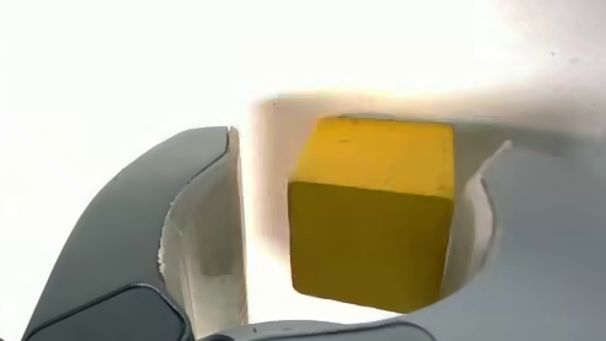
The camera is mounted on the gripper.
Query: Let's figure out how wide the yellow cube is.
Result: 38mm
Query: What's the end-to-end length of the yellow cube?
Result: 55mm
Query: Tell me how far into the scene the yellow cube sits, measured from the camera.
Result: 113mm
